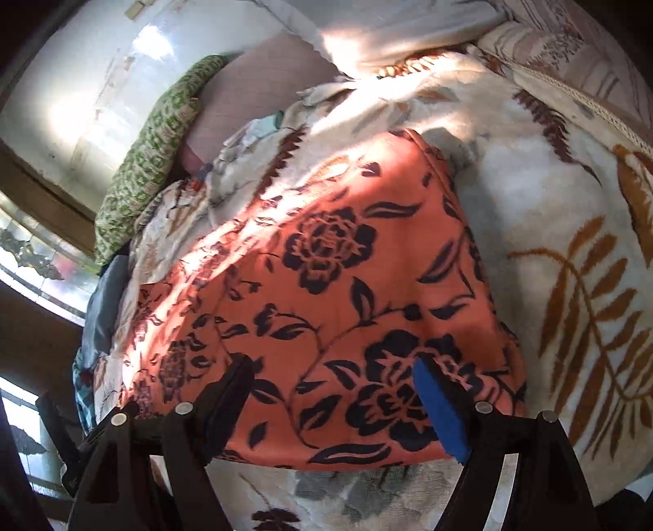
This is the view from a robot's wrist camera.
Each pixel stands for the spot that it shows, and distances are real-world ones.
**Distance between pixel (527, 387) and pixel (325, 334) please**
0.126m

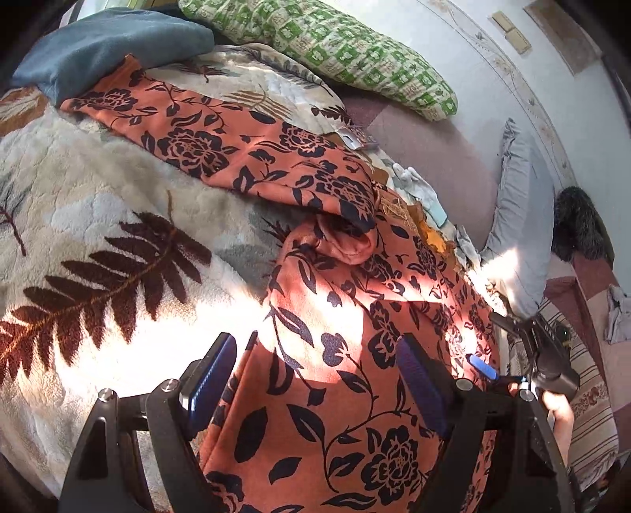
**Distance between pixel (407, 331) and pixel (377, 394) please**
0.089m

